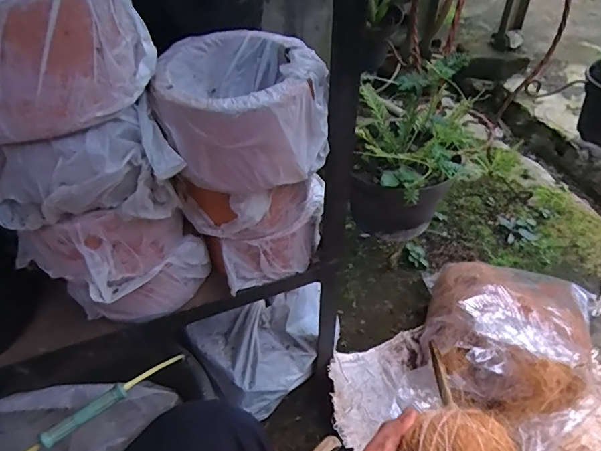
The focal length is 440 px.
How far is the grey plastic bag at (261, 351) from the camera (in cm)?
72.4
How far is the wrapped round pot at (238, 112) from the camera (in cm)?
40.1
